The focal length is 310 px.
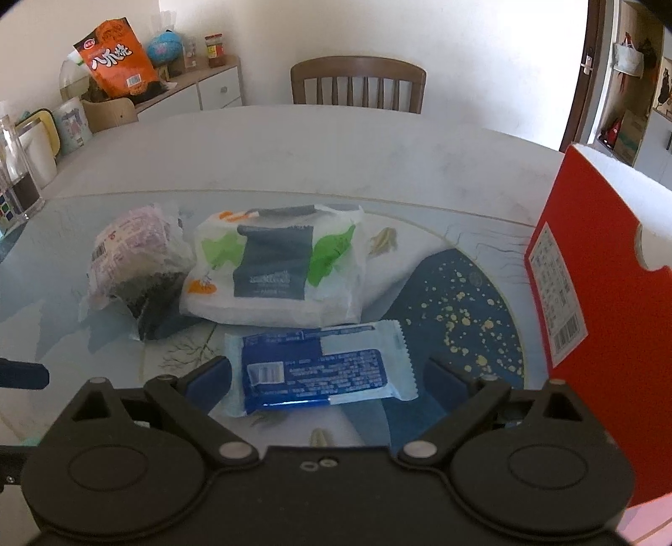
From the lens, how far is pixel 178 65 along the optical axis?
89.8cm

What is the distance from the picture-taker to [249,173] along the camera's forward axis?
321 millimetres

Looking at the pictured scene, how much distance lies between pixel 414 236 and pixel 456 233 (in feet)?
0.129

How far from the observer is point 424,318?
0.191 meters

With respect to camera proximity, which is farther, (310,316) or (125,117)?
(125,117)

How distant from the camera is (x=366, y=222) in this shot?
0.842 ft

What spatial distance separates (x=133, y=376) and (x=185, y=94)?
0.877 metres

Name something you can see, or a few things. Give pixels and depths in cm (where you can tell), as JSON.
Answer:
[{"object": "blue wafer packet", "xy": [319, 370], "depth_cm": 15.2}, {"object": "red box", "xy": [605, 294]}, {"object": "wipes pack", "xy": [277, 269], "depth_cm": 18.0}]

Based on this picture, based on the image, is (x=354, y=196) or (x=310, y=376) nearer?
(x=310, y=376)

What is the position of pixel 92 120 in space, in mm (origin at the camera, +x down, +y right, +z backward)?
(-427, -608, -543)

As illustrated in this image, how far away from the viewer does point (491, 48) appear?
0.733 m

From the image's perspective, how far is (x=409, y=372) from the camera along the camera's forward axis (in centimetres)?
15.4

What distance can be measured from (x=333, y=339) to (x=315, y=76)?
1.007m

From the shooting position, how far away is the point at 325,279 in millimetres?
173

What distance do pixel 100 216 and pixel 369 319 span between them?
325 millimetres

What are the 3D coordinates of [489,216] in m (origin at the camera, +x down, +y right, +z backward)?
(-0.067, 0.154, -0.266)

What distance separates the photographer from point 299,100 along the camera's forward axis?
92.1 cm

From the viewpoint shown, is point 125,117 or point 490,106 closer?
point 125,117
